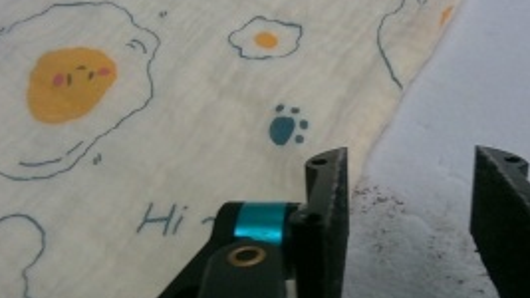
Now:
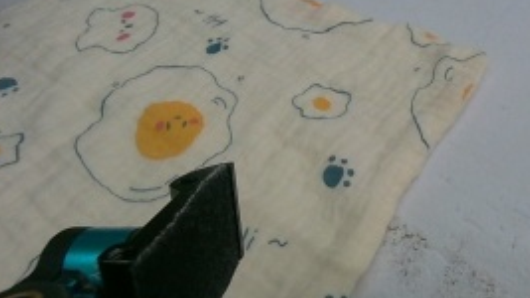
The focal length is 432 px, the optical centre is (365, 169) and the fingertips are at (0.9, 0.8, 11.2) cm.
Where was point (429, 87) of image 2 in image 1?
[398, 12]
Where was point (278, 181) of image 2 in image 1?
[214, 141]
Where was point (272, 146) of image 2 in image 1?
[205, 96]
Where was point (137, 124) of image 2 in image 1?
[29, 79]
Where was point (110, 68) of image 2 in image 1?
out of view
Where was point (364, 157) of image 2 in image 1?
[320, 104]
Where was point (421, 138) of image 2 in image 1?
[392, 75]
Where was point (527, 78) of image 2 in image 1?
out of view
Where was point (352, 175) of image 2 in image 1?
[306, 128]
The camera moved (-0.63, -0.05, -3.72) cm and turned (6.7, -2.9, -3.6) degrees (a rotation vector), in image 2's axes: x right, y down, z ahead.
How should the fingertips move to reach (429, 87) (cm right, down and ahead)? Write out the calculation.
Same point in image 1: (398, 12)
Lens distortion: small
Without the rotation = (398, 12) rotated by (-6.7, 2.9, 3.6) degrees = (427, 69)
Shift in y = 69 - 87 = -18 px
Pixels from centre = 69 - 169 = -100 px
Depth = (focal length × move down - pixels from centre × move ahead) / shift = (432 × (-0.05) - (-100) × (-3.72)) / (-18) = (-21.6 - 372) / (-18) = -393.6 / (-18) = 21.9 cm
Right of the camera = (x - centre x) × depth / focal length = (429 - 365) × 21.9 / 432 = 3.2 cm
Down from the camera = (y - centre y) × depth / focal length = (87 - 169) × 21.9 / 432 = -4.2 cm
Offset = (right, down, depth) - fingertips = (3.2, -4.2, 21.9) - (0.9, 0.8, 11.2) = (2.3, -5.0, 10.7) cm
Would closing now pinch that exact spot? no
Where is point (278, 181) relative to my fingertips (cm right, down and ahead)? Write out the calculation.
Same point in image 1: (214, 141)
Lens distortion: small
Without the rotation = (214, 141) rotated by (-6.7, 2.9, 3.6) degrees = (239, 183)
Shift in x = 239 - 278 = -39 px
Pixels from centre = 239 - 365 = -126 px
Depth = (focal length × move right - pixels from centre × move ahead) / shift = (432 × (-0.63) - (-126) × (-3.72)) / (-39) = (-272.16 - 468.72) / (-39) = -740.88 / (-39) = 19.0 cm
Right of the camera = (x - centre x) × depth / focal length = (278 - 365) × 19.0 / 432 = -3.8 cm
Down from the camera = (y - centre y) × depth / focal length = (181 - 169) × 19.0 / 432 = 0.5 cm
Offset = (right, down, depth) - fingertips = (-3.8, 0.5, 19.0) - (0.9, 0.8, 11.2) = (-4.7, -0.3, 7.8) cm
Would closing now pinch that exact spot? no
